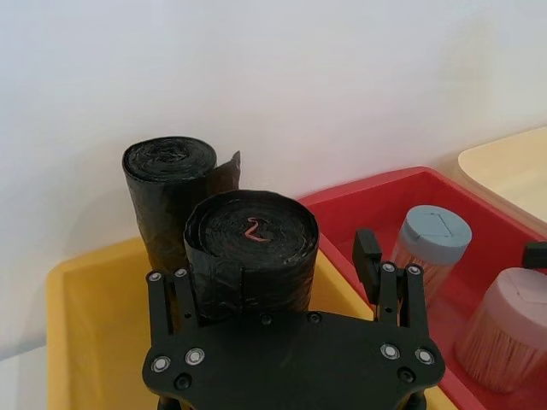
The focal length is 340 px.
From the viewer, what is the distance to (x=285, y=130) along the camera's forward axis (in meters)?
0.27

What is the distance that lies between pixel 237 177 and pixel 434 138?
28.8cm

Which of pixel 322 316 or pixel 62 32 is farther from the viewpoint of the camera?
pixel 62 32

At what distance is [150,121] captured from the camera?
220 millimetres

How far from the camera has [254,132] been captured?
0.26 m

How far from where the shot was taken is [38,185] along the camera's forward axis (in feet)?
0.69

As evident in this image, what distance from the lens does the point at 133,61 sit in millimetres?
194

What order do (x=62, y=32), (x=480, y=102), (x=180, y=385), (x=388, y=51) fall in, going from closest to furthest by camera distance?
(x=180, y=385), (x=62, y=32), (x=388, y=51), (x=480, y=102)

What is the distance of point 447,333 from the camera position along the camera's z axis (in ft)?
0.93

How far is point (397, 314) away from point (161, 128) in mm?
182

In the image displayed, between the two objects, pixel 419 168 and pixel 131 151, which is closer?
pixel 131 151

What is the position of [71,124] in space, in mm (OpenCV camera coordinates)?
(-121, -49, 200)

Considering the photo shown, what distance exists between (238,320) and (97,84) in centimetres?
16.2

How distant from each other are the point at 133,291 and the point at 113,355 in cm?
4.9

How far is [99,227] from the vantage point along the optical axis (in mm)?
245

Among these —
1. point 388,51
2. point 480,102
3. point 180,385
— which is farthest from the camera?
point 480,102

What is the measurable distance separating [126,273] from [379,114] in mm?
259

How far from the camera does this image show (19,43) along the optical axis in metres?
0.17

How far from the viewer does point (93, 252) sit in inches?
9.94

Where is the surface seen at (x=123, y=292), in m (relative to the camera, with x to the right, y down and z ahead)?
(-0.119, 0.069, 0.266)

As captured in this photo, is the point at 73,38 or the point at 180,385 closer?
the point at 180,385

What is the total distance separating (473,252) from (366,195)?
0.12 metres

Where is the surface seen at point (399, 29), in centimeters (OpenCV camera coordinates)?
(10.3, -14.4, 27.0)
